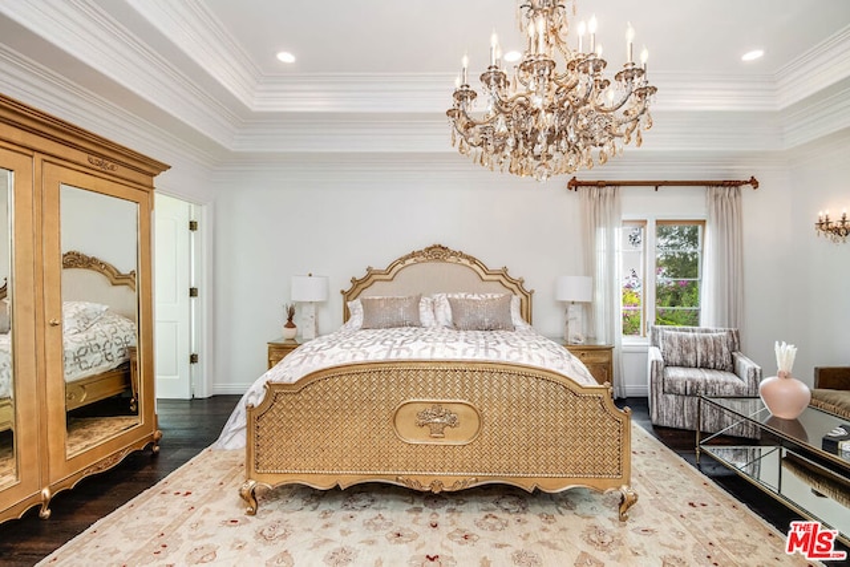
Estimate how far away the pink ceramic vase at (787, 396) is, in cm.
268.6
